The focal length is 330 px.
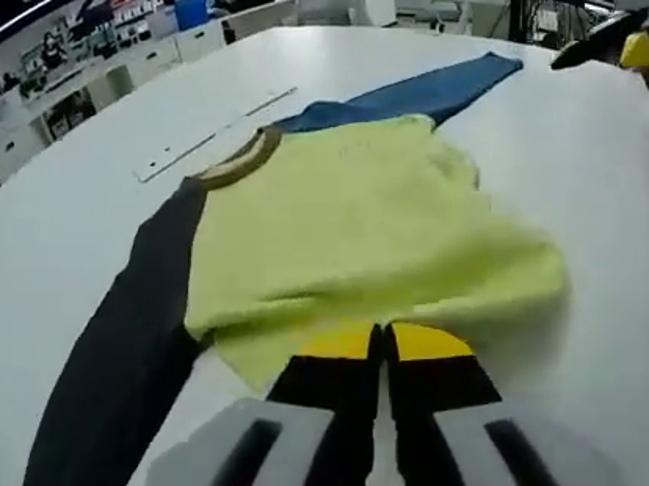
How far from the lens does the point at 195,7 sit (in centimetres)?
191.3

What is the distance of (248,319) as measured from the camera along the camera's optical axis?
8.20 inches

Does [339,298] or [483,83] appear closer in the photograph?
[339,298]

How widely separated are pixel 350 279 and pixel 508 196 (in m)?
0.162

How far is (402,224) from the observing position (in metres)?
0.224

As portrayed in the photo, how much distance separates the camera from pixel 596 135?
0.915 ft

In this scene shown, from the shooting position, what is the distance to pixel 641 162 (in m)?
0.231

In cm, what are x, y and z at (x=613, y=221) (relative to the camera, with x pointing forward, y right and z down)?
(20.1, 24.2, -0.5)

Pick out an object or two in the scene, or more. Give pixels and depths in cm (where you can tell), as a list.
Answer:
- counter (19, 254)
- garment (364, 231): 23.6 cm

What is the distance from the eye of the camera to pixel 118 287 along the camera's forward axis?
0.263m

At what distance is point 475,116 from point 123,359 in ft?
1.455

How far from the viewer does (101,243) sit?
0.317 meters

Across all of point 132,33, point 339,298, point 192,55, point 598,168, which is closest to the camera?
point 339,298

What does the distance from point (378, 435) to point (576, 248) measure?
193 millimetres

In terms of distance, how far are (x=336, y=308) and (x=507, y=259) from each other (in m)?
0.109

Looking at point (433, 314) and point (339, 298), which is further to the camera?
point (339, 298)

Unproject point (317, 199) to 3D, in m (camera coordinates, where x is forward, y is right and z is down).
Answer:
(0.289, -0.006, -0.038)

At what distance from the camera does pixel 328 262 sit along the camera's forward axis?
0.217m
